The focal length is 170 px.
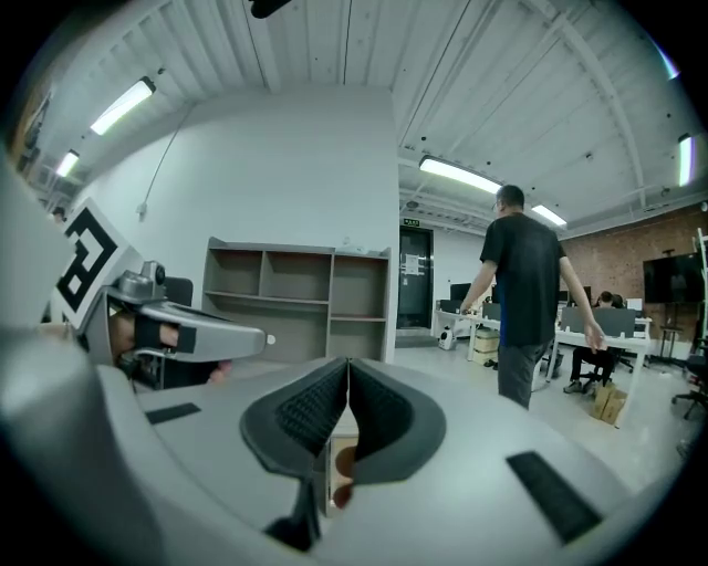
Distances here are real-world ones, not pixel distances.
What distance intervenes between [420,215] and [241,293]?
3.631 metres

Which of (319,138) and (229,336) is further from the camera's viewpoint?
(319,138)

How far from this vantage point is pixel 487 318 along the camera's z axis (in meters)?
2.080

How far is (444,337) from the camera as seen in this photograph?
9.974 ft

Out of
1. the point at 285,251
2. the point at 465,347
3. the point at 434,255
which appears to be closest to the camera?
the point at 285,251

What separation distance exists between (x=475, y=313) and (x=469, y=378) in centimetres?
117.9

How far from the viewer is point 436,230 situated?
12.088ft

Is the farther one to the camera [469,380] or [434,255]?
[434,255]

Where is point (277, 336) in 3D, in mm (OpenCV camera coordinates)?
(-384, 299, 783)

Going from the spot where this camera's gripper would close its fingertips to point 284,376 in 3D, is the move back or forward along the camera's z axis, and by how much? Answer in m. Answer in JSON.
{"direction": "back", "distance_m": 0.035}

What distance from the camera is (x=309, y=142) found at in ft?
2.850

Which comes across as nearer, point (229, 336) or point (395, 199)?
point (229, 336)

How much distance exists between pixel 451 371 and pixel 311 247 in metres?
2.520

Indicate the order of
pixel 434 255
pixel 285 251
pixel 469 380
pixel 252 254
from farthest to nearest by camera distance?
pixel 434 255 → pixel 469 380 → pixel 252 254 → pixel 285 251

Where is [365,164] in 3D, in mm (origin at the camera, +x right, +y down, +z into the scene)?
(79, -688, 892)

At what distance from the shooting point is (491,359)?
6.768 ft

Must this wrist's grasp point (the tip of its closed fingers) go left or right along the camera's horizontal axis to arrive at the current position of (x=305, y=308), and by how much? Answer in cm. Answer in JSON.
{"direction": "left", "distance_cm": 22.4}

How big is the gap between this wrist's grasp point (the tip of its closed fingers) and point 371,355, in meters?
0.796

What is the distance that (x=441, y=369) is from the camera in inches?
82.56

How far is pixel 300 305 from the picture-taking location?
80.1 cm

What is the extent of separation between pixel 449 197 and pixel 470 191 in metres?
0.381

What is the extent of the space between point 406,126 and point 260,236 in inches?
73.49

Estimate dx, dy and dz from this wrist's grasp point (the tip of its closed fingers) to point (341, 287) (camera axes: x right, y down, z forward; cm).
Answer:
(-5.0, -0.3, 72.3)

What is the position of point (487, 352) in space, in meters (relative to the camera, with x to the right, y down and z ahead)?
(2.170, 1.196, 2.130)

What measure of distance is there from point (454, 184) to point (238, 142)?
283.2 centimetres

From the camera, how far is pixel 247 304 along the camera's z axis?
77.2cm

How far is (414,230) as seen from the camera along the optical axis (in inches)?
147.27
